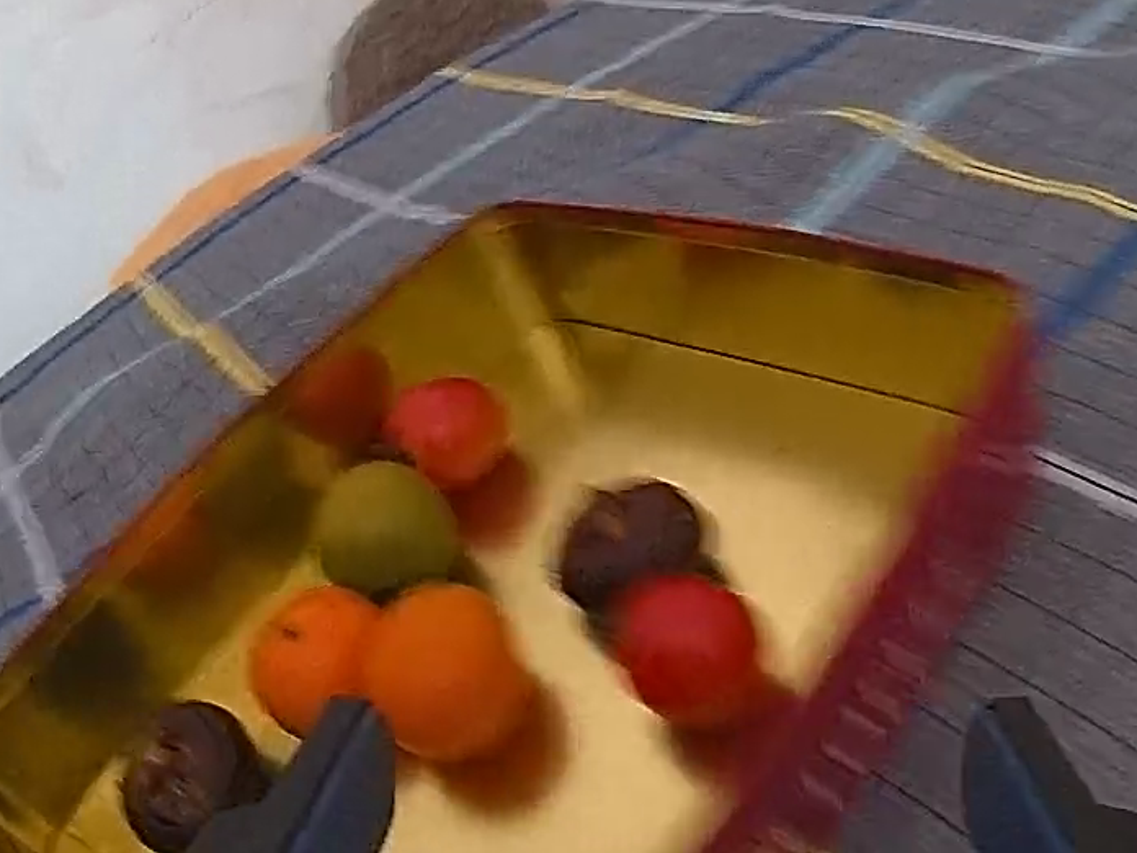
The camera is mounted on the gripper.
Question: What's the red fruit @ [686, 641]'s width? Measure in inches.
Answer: 1.1 inches.

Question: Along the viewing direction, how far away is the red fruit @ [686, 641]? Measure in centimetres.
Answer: 19.2 centimetres.

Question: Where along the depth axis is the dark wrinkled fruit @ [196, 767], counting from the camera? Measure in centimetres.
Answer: 20.0 centimetres.

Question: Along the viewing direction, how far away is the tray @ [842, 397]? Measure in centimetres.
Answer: 26.0 centimetres.

